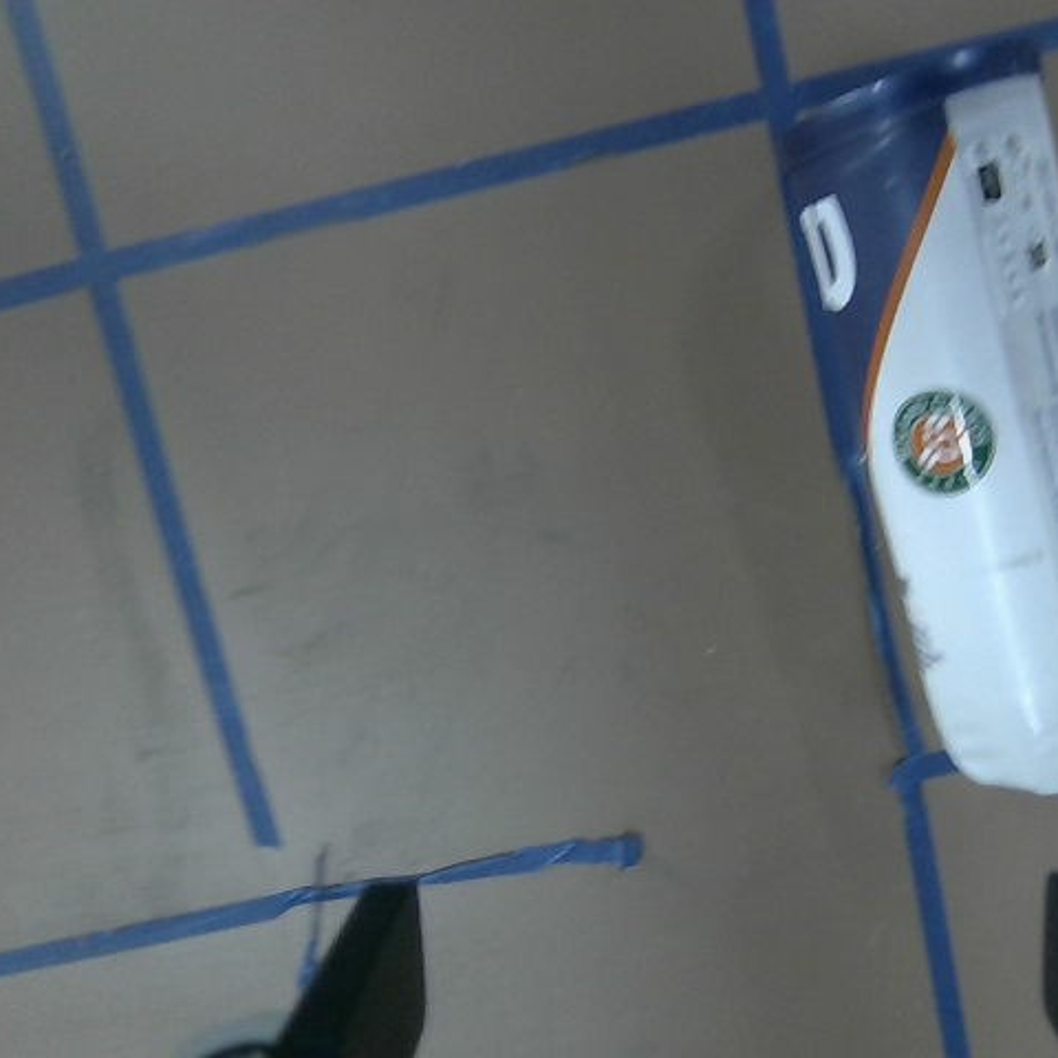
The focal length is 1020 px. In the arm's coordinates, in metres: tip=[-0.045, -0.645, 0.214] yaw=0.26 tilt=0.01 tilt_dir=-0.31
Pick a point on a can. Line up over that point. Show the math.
Can: at (966, 391)
Going straight down, the gripper lands at: (684, 628)
Gap right in the image ≈ 0.080 m
Gap up in the image ≈ 0.081 m
Image right, in the arm's axes = (cos(yaw), sin(yaw)) = (cos(0.26), sin(0.26)) = (0.966, 0.257)
Image up, in the arm's axes = (-sin(yaw), cos(yaw)) = (-0.257, 0.966)
Move = gap right × image right + gap up × image up = 0.080 × (0.966, 0.257) + 0.081 × (-0.257, 0.966) = (0.056, 0.099) m
Goal = tip + move = (-0.045, -0.645) + (0.056, 0.099) = (0.011, -0.546) m
Distance to move = √(0.056² + 0.099²) = 0.114 m
Already lined up (within 0.02 m)? 0.114 ≥ 0.02, so no
